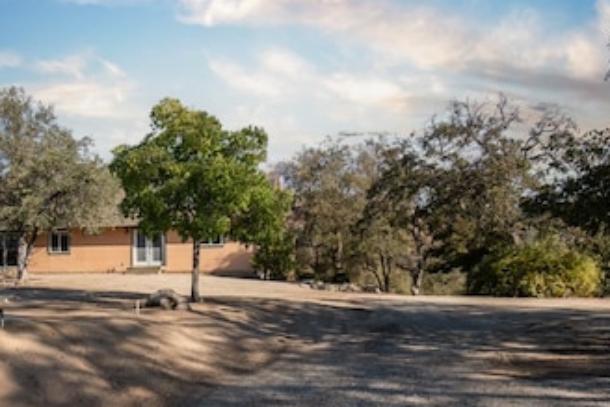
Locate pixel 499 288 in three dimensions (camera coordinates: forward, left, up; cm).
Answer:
(2323, -710, -328)

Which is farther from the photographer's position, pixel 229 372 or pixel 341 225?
pixel 341 225

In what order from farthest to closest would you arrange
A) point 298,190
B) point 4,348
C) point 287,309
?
point 298,190, point 287,309, point 4,348

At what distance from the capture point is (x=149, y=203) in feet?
50.7

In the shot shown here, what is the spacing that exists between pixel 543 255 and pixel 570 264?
88 cm

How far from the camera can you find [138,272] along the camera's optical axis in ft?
101

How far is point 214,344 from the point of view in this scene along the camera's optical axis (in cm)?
1198

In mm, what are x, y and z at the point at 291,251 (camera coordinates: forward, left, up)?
(29486, 766, -2437)

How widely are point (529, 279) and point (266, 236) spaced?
10904mm

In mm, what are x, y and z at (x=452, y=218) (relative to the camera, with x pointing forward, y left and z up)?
(26856, -6191, -752)

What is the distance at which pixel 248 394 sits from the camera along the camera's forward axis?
867cm

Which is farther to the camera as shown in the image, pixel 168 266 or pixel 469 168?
pixel 168 266

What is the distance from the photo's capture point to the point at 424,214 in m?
27.5

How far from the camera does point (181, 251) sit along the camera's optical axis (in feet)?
103

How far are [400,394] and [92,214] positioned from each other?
20.9 meters

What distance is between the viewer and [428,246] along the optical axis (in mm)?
31228

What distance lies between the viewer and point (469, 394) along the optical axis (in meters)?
8.59

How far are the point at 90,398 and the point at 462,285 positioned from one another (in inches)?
970

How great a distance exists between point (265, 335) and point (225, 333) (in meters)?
1.02

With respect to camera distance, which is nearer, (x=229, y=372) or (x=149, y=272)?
(x=229, y=372)

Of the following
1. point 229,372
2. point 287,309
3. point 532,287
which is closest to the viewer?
point 229,372

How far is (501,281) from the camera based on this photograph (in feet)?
76.3

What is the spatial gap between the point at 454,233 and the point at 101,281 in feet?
53.6
